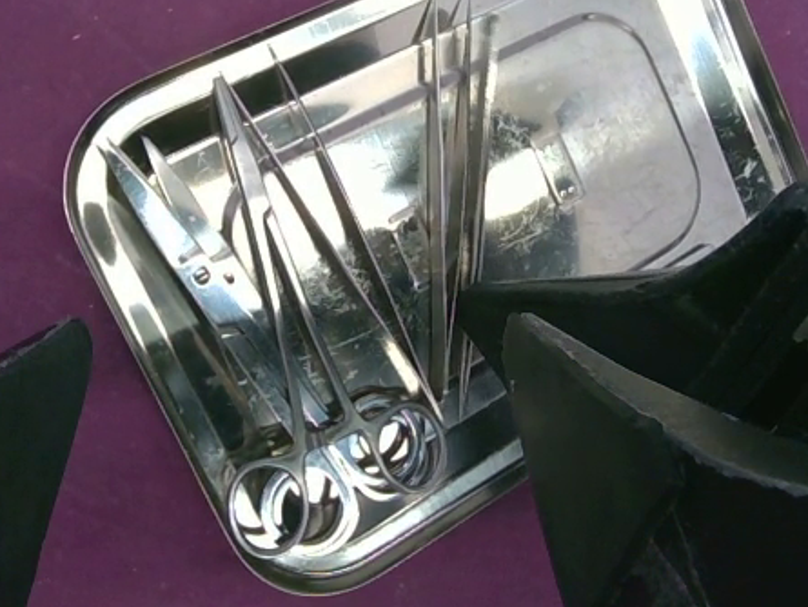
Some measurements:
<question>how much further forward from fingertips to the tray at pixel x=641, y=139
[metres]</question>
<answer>0.109 metres</answer>
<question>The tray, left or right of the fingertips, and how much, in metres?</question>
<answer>Right by 0.120 metres</answer>
